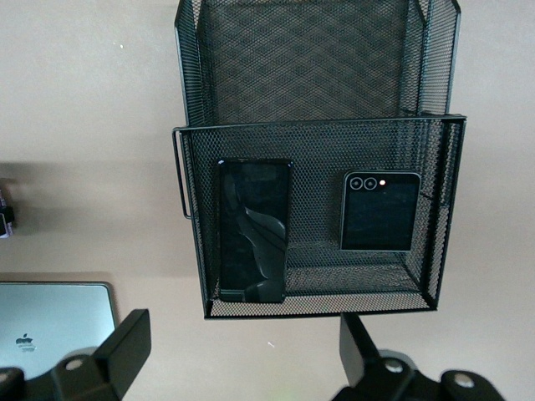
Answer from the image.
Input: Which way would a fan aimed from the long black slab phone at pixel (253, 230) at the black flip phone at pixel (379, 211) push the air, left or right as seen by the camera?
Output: Right
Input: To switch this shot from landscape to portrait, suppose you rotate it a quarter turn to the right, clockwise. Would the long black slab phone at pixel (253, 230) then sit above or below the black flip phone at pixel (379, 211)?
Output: Above
